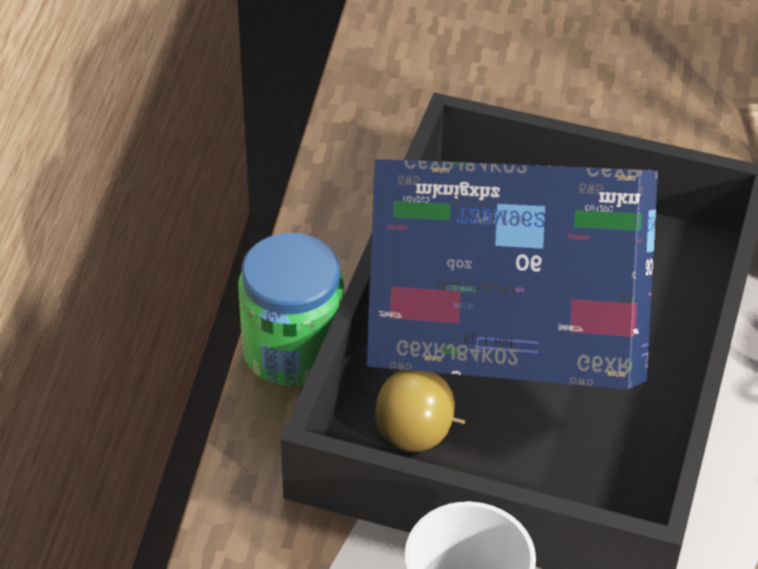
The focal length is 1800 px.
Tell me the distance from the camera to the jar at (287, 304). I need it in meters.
approximately 1.38 meters
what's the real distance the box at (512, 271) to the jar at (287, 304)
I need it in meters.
approximately 0.18 meters
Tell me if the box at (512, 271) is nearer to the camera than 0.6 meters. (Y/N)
N
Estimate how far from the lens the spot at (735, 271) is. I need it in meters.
approximately 1.44 meters
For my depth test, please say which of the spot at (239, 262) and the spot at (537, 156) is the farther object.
the spot at (239, 262)
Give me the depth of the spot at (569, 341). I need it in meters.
approximately 1.33 meters
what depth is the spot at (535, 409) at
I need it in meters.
approximately 1.44 meters
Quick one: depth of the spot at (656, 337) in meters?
approximately 1.49 meters
